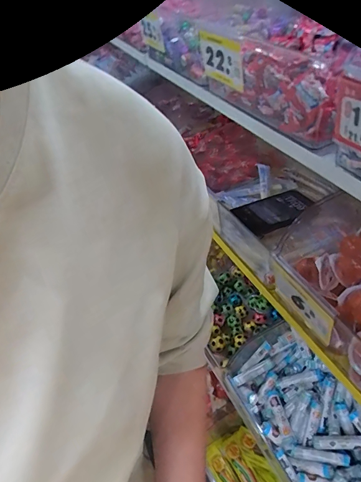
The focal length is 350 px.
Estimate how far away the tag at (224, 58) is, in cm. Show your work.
Edges: (200, 30), (242, 92)
Physical span ≈ 10.1 cm
Span in the image = √((242 − 200)² + (92 − 30)²) = 75 px
Distance from the camera = focal length × physical span / span in the image = 350 × 10.1 / 75 = 47.1 cm
